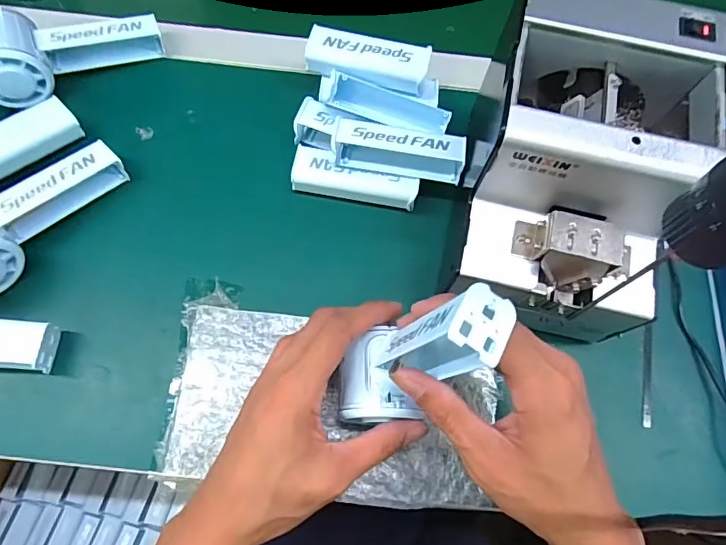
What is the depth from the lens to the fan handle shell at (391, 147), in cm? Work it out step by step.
Edge pixels: (332, 140), (465, 162)
True size parallel to the image plane ≈ 10.5 cm
Apparent size = √((465 − 332)² + (162 − 140)²) = 135 px
Focal length ≈ 480 px
Depth = focal length × true size / apparent size = 480 × 10.5 / 135 = 37.3 cm
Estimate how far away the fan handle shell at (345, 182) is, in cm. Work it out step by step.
Edge pixels: (292, 166), (418, 193)
True size parallel to the image plane ≈ 10.4 cm
Apparent size = √((418 − 292)² + (193 − 166)²) = 129 px
Depth = focal length × true size / apparent size = 480 × 10.4 / 129 = 38.7 cm
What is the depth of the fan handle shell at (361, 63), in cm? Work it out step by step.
Edge pixels: (304, 47), (427, 71)
True size parallel to the image plane ≈ 10.3 cm
Apparent size = √((427 − 304)² + (71 − 47)²) = 125 px
Depth = focal length × true size / apparent size = 480 × 10.3 / 125 = 39.6 cm
